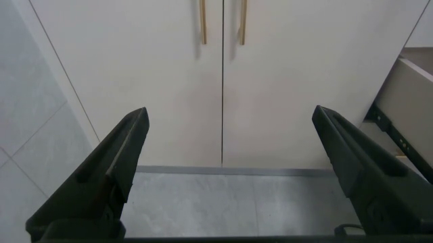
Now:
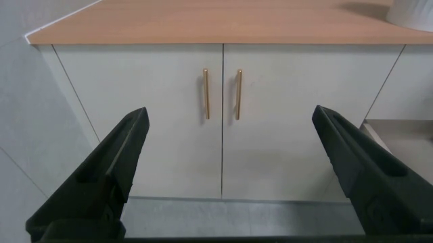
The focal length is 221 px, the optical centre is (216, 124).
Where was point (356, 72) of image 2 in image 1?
out of view
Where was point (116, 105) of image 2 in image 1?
[89, 29]
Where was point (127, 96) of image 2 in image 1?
[103, 13]
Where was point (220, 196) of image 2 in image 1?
[221, 165]
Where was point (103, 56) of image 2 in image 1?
out of view
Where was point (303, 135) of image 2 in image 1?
[323, 73]
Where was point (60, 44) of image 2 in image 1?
out of view
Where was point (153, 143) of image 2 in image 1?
[138, 87]
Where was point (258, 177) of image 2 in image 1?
[265, 137]
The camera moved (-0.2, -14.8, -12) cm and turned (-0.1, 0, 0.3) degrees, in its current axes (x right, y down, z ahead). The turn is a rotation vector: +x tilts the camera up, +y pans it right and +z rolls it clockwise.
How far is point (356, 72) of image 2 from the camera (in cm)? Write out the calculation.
In image 1: out of view, so can't triangulate
Estimated depth: about 48.2 cm
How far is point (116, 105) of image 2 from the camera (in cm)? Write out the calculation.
In image 1: (89, 29)
Lens distortion: small
Without the rotation = (89, 29) rotated by (0.1, 0, -0.3) degrees = (88, 29)
Parallax in y = 29 - 105 = -76 px
Pixels from centre = 29 - 124 = -95 px
Depth = (focal length * move down - pixels from centre * move ahead) / parallax = (221 * (-14.8) - (-95) * (-12)) / (-76) = (-3270.8 - 1140) / (-76) = -4410.8 / (-76) = 58.0 cm
